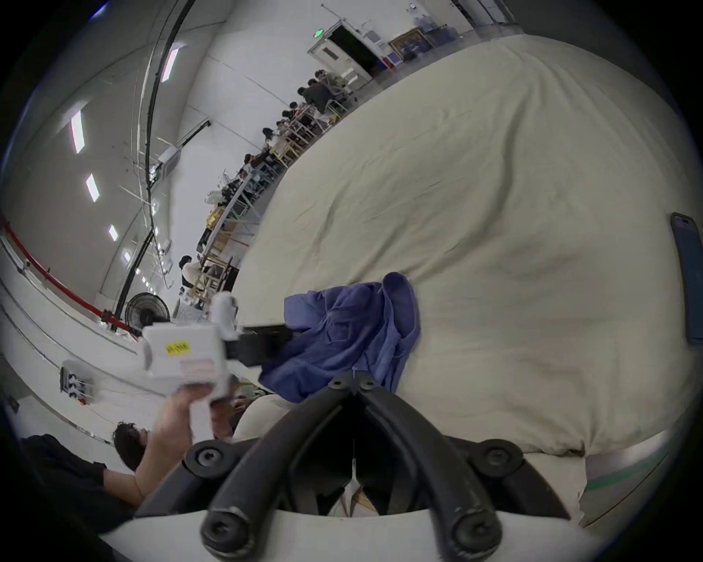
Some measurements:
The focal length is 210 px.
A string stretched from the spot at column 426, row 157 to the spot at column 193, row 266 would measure 4.33 m.
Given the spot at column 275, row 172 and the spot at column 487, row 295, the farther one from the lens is the spot at column 275, row 172.
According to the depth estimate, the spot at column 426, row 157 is 0.36 m from the camera.
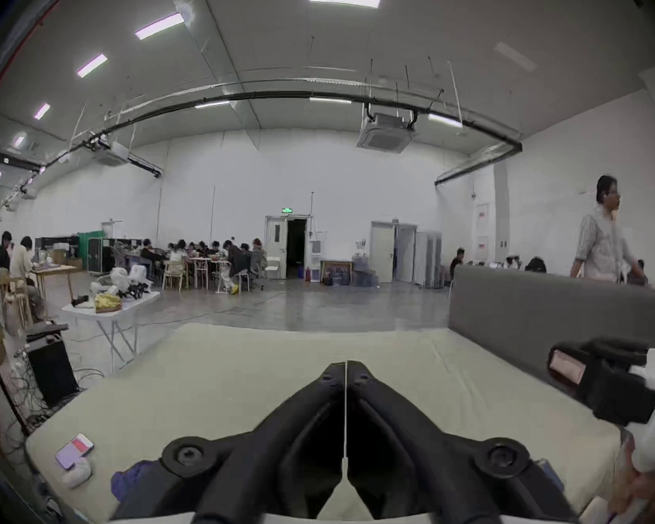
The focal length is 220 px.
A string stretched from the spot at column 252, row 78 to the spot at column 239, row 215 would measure 4.24 m.
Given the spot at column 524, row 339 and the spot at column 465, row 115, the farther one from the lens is the spot at column 465, row 115.
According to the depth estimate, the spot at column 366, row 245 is 7.20 m from the camera.
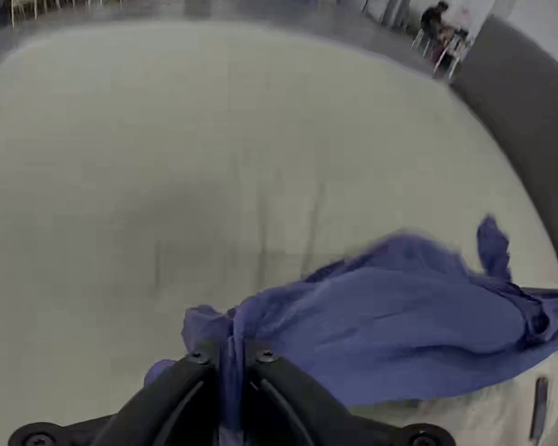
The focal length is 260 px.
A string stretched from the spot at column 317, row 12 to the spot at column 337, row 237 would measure 4.68 m.
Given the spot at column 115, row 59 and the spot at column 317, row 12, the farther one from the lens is the spot at column 317, row 12.
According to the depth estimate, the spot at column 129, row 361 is 0.19 m from the camera.
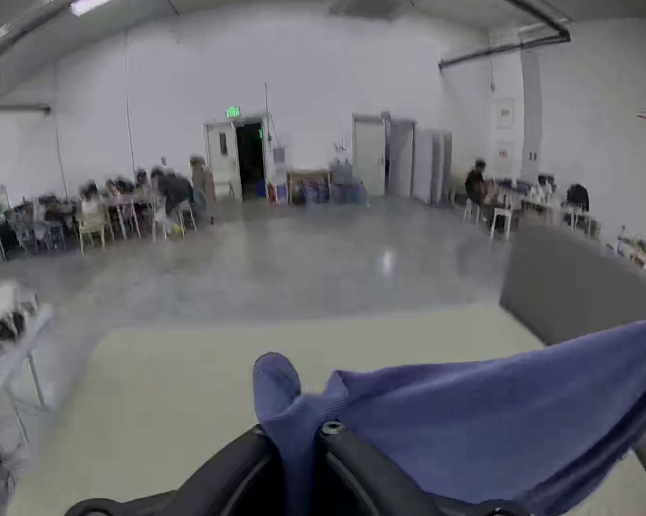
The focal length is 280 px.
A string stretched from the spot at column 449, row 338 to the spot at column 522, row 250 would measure 0.58 m.
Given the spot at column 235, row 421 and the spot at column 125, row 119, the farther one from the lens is the spot at column 125, row 119.
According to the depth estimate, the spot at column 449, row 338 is 1.03 m from the camera.
